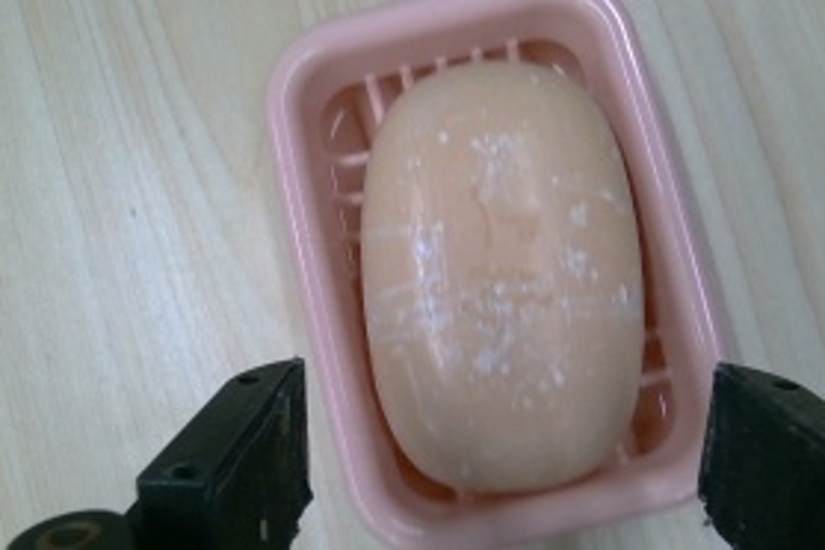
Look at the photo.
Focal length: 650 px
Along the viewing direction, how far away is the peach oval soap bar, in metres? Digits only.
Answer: 0.125
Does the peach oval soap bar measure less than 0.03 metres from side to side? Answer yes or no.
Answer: no
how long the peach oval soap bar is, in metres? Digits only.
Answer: 0.089
